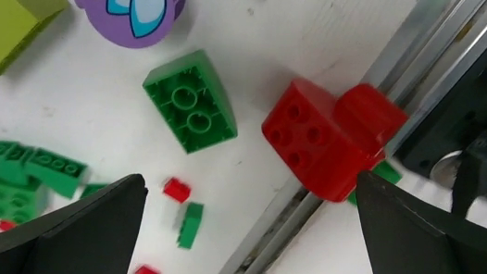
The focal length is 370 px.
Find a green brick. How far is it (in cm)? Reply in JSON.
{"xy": [58, 171], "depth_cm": 22.6}
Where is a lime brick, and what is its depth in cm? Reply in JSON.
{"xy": [17, 204], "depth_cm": 22.9}
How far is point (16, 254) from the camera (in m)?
0.072
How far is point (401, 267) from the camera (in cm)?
10.1
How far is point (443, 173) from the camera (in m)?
0.248
